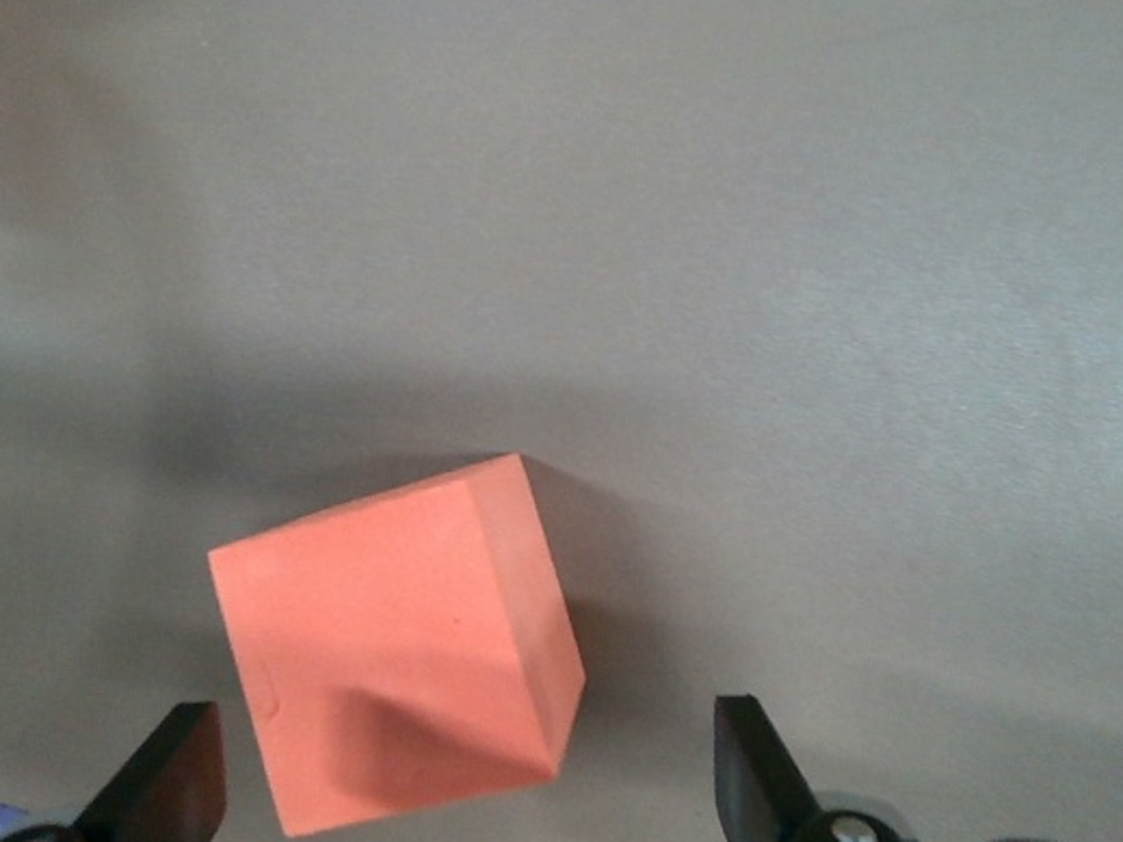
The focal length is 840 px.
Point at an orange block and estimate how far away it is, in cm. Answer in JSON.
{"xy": [399, 624], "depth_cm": 16.6}
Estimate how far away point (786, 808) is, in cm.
11.3
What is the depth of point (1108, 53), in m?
0.192
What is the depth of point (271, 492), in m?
0.232
